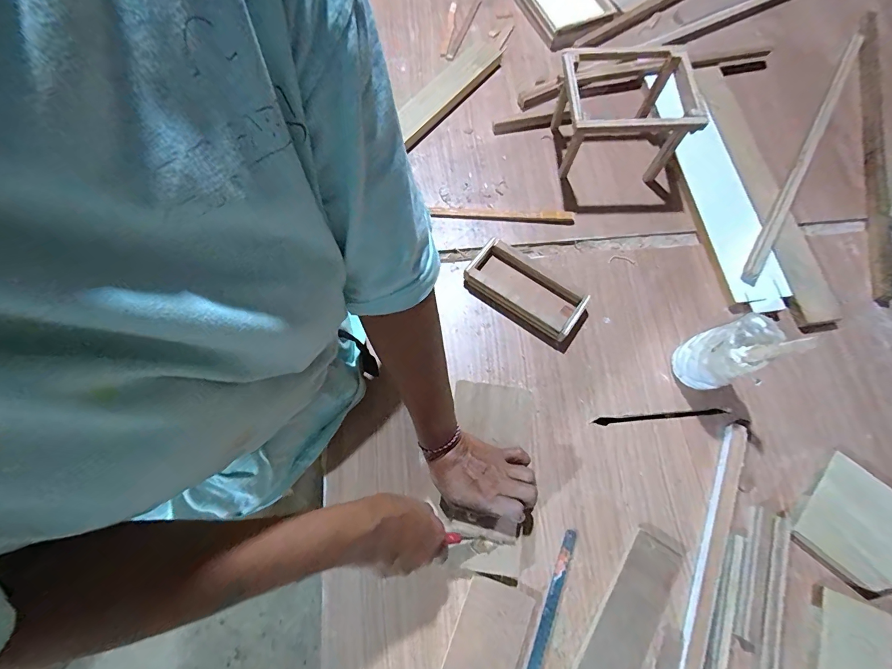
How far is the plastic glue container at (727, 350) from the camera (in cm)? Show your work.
Opposite edges: (675, 378), (778, 327)
True size across the view ≈ 13.7 cm
Apparent size = √((778 − 675)² + (378 − 327)²) = 115 px
Focal length ≈ 400 px
Distance = focal length × true size / apparent size = 400 × 13.7 / 115 = 47.7 cm
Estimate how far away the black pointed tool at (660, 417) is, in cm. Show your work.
Opposite edges: (590, 422), (729, 411)
True size across the view ≈ 17.9 cm
Apparent size = √((729 − 590)² + (422 − 411)²) = 139 px
Distance = focal length × true size / apparent size = 400 × 17.9 / 139 = 51.5 cm
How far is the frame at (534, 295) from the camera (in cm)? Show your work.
Opposite edges: (473, 260), (580, 327)
True size across the view ≈ 17.3 cm
Apparent size = √((580 − 473)² + (327 − 260)²) = 126 px
Distance = focal length × true size / apparent size = 400 × 17.3 / 126 = 54.9 cm
